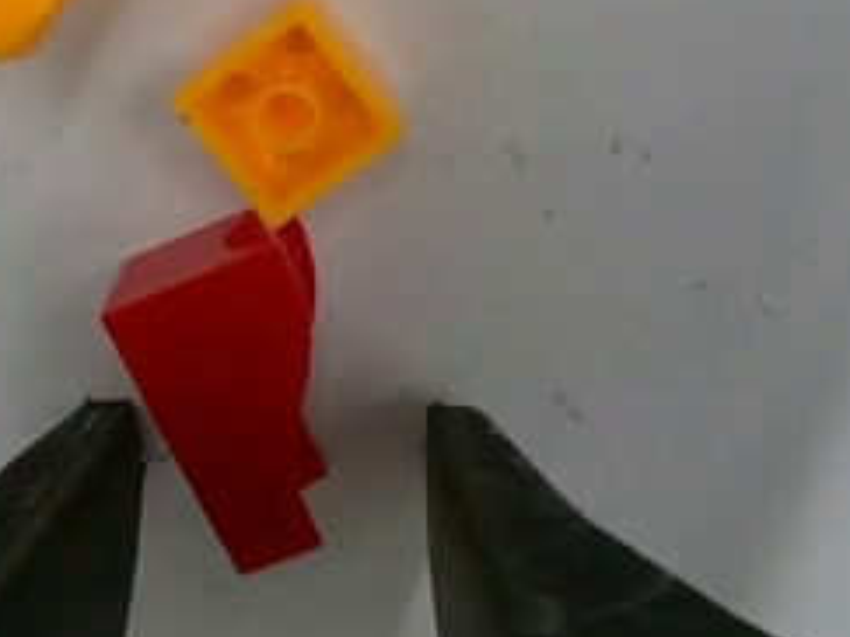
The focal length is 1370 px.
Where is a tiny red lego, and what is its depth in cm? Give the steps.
Position in the image: (211, 316)
Endpoints: (187, 235), (314, 546)
Size in pixels = sqrt((314 - 187)**2 + (546 - 235)**2) = 336 px
Physical size ~ 3.6 cm
Distance = focal length * physical size / size in pixels = 1370 * 3.6 / 336 = 14.7 cm
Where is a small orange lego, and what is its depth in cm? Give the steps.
Position in the image: (295, 110)
Endpoints: (222, 167), (366, 56)
Size in pixels = sqrt((366 - 222)**2 + (167 - 56)**2) = 182 px
Physical size ~ 1.7 cm
Distance = focal length * physical size / size in pixels = 1370 * 1.7 / 182 = 12.8 cm
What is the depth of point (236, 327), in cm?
13.5
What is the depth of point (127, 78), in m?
0.137
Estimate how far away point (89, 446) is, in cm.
12.9
